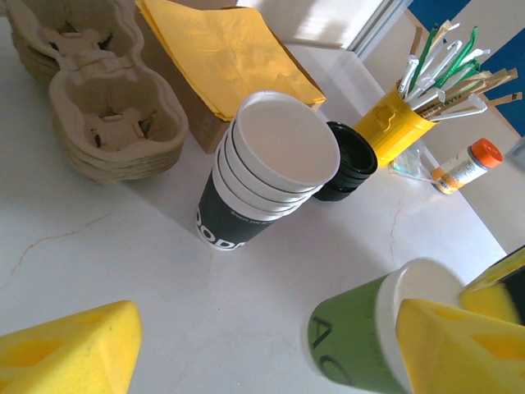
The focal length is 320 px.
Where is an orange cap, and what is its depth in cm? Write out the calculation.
Location: (486, 151)
Edges: (475, 142), (498, 164)
Size in the image = sqrt((498 - 475)**2 + (164 - 142)**2) = 32 px
Real size ~ 5.2 cm
Distance = focal length * real size / size in the image = 320 * 5.2 / 32 = 52.0 cm
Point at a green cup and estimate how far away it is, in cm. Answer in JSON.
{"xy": [353, 341], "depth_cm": 20.9}
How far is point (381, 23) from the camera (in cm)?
73.6
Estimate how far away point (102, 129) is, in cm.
31.1
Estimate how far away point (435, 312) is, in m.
0.080
